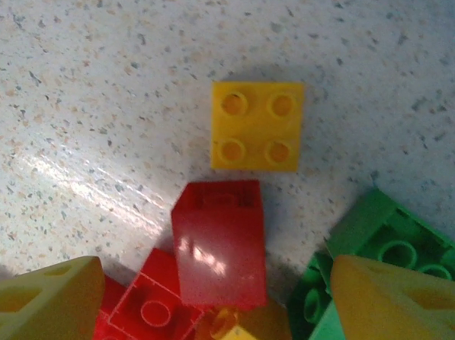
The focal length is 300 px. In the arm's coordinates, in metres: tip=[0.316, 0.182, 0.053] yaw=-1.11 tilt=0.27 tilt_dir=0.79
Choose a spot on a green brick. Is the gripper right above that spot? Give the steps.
Green brick: at (379, 230)
Where the gripper would land: (219, 254)
Offset right in the image ≈ 0.058 m
Offset up in the image ≈ 0.005 m
Image right, in the arm's axes = (cos(yaw), sin(yaw)) = (cos(-1.11), sin(-1.11)) = (0.445, -0.896)
Image up, in the arm's axes = (-sin(yaw), cos(yaw)) = (0.896, 0.445)
Move = offset right × image right + offset up × image up = 0.058 × (0.445, -0.896) + 0.005 × (0.896, 0.445) = (0.030, -0.050) m
Target = tip + move = (0.316, 0.182) + (0.030, -0.050) = (0.346, 0.132) m
Length of the move = √(0.030² + (-0.050)²) = 0.058 m
Lined up (within 0.02 m)? 0.058 ≥ 0.02, so no
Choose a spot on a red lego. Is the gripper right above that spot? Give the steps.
Red lego: at (216, 214)
Where the gripper would land: (219, 254)
Offset right in the image ≈ -0.001 m
Offset up in the image ≈ 0.014 m
Image right, in the arm's axes = (cos(yaw), sin(yaw)) = (cos(-1.11), sin(-1.11)) = (0.445, -0.896)
Image up, in the arm's axes = (-sin(yaw), cos(yaw)) = (0.896, 0.445)
Move = offset right × image right + offset up × image up = -0.001 × (0.445, -0.896) + 0.014 × (0.896, 0.445) = (0.012, 0.007) m
Target = tip + move = (0.316, 0.182) + (0.012, 0.007) = (0.328, 0.189) m
Length of the move = √(0.012² + 0.007²) = 0.014 m
Lined up (within 0.02 m)? 0.014 < 0.02, so yes
